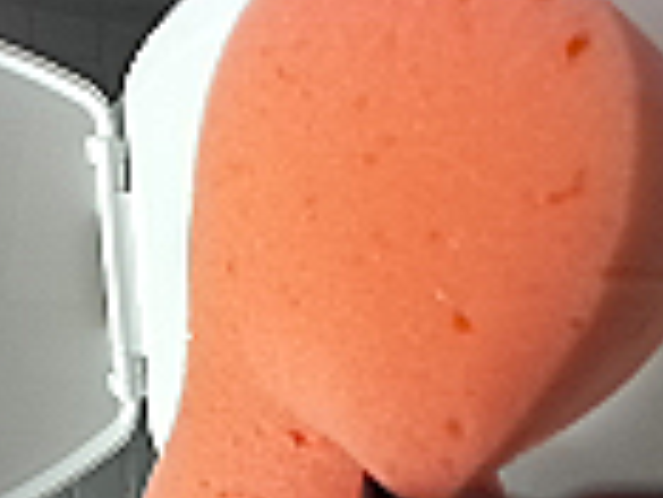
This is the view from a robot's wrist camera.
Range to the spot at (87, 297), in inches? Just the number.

14.9

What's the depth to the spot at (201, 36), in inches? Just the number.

10.7

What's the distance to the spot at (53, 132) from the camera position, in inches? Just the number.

14.0

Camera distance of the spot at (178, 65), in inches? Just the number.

11.5

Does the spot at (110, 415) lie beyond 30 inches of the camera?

nope

